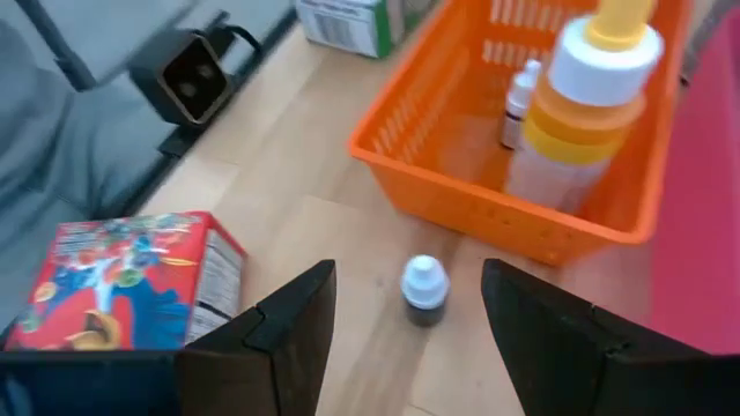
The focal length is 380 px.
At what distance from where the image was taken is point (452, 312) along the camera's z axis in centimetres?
17.0

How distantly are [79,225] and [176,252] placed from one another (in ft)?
0.181

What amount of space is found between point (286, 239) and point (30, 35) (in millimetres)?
911

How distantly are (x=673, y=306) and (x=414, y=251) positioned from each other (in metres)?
0.105

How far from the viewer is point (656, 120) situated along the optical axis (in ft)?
0.471

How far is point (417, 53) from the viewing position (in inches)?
7.31

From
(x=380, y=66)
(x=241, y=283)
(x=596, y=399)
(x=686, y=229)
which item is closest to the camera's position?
(x=596, y=399)

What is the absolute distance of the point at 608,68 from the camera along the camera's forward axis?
0.103 meters

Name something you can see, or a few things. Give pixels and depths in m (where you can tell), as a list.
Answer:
- red fruit-ring cereal carton (132, 277)
- white cap (422, 288): 0.136 m

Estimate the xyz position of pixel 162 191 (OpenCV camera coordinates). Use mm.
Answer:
(-131, -12, 232)

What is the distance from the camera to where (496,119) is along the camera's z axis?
0.227 m

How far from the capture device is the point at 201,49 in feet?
0.766

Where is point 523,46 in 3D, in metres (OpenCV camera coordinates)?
(0.093, -0.101, 0.229)

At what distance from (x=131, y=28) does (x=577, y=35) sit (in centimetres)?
259.3

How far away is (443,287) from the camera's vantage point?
142 mm

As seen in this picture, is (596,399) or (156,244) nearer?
(596,399)

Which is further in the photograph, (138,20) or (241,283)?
(138,20)

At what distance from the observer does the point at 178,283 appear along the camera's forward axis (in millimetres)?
149
